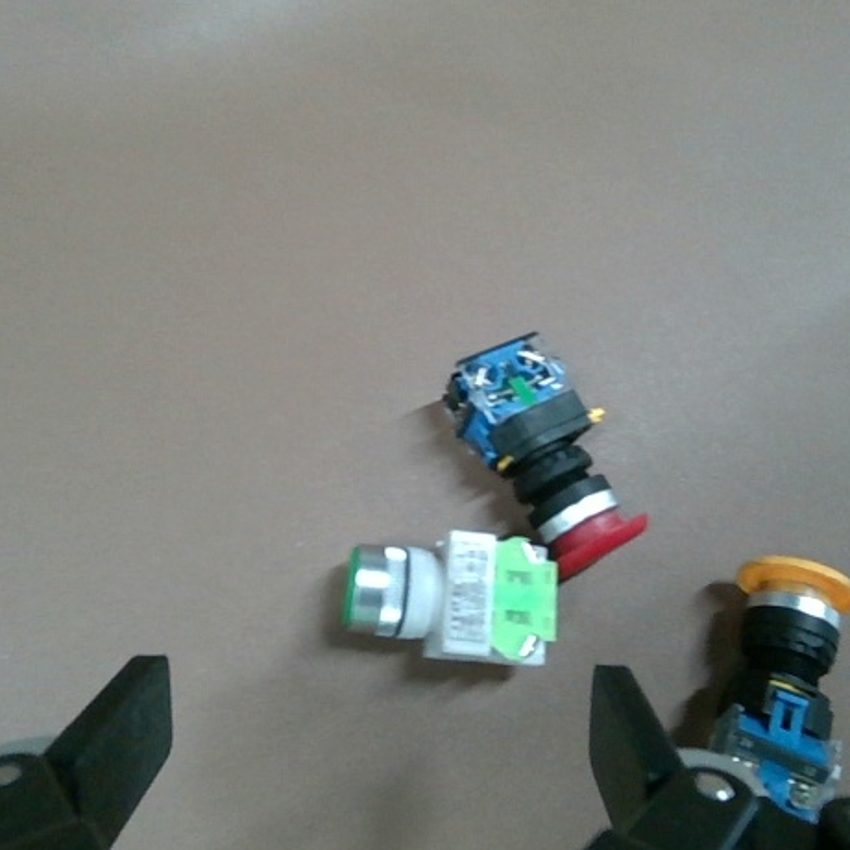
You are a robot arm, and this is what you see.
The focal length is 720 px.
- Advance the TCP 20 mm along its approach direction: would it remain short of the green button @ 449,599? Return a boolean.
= True
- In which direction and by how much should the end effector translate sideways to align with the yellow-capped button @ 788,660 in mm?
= 122 to the right
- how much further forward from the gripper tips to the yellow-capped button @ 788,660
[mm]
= 55
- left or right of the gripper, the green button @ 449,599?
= right
